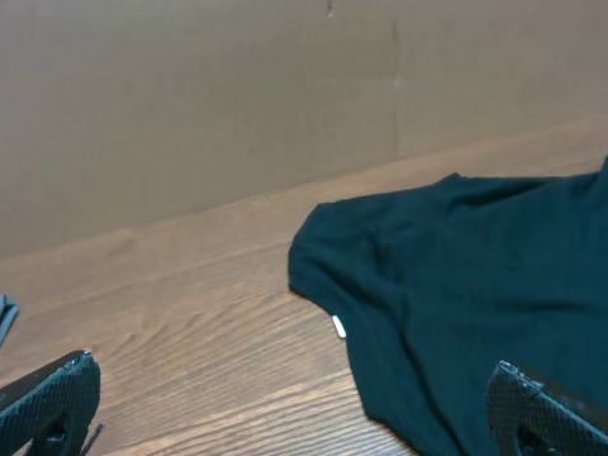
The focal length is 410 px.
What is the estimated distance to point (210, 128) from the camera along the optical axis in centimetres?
56.4

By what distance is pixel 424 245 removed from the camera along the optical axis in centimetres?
44.2

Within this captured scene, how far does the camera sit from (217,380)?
32.0cm

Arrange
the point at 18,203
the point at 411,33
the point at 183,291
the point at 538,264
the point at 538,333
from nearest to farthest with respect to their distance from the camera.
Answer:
1. the point at 538,333
2. the point at 538,264
3. the point at 183,291
4. the point at 18,203
5. the point at 411,33

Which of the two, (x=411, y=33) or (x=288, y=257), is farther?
(x=411, y=33)

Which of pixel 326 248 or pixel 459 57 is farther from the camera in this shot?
pixel 459 57

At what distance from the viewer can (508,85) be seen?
0.694 metres

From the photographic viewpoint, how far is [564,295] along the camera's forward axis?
1.150ft

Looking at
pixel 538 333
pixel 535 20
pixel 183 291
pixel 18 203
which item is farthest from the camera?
pixel 535 20

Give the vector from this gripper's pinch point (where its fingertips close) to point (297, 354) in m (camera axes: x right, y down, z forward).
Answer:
(-0.003, 0.069, 0.240)

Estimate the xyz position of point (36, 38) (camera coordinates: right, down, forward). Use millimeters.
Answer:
(-301, -212, 453)

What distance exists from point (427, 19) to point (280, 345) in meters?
0.512

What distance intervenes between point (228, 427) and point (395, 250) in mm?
241

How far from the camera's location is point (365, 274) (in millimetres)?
404

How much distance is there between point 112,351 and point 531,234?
43.2cm

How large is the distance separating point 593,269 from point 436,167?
294 mm

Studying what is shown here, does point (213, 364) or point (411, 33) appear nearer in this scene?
point (213, 364)

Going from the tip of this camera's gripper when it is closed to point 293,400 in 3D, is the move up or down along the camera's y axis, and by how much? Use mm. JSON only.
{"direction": "down", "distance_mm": 90}

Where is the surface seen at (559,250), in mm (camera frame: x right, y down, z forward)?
(252, 22, 408)

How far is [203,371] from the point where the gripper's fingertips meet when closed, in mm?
261

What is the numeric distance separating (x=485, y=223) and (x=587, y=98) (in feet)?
1.624

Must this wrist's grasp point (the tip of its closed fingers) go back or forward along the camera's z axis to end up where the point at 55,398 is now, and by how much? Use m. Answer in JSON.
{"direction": "back", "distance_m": 0.017}

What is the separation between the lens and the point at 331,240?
1.549 feet

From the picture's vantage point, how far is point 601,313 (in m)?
0.329

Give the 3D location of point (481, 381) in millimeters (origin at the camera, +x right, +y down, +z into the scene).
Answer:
(124, 108, 287)

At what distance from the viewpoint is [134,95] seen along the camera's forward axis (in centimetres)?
51.3

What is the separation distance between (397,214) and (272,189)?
21.7cm
